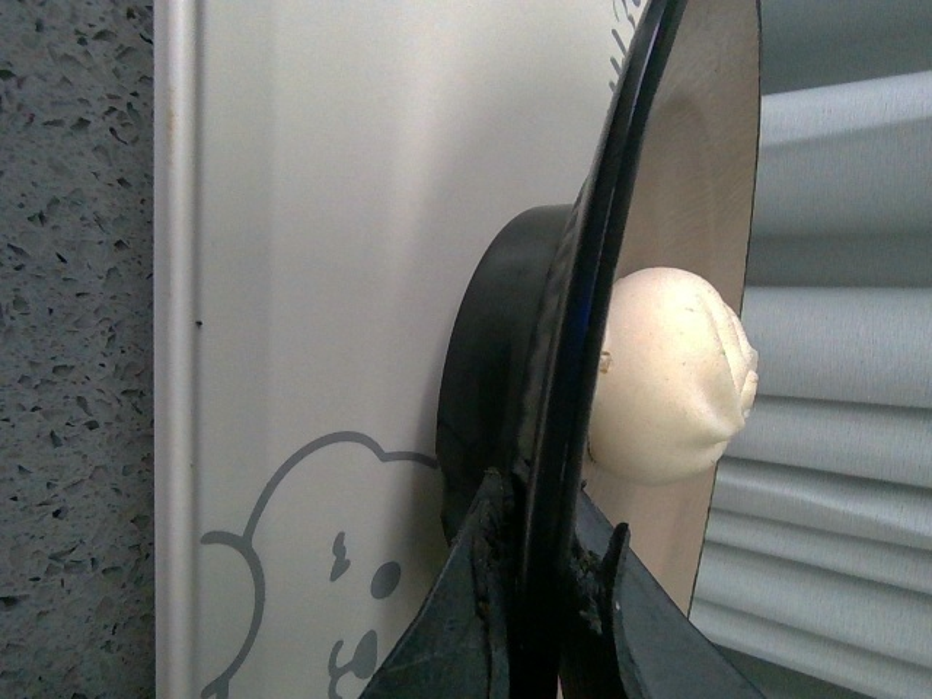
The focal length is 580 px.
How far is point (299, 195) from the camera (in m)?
0.109
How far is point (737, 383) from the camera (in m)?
0.133
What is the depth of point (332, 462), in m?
0.120
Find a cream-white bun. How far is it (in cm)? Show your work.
Pixel: (677, 367)
Edge pixels: (660, 484), (694, 276)
Span in pixels = √((694 - 660)² + (484 - 276)²) = 211 px
Physical span ≈ 5.0 cm
Depth = focal length · physical span / span in pixels = 580 · 5.0 / 211 = 13.7 cm
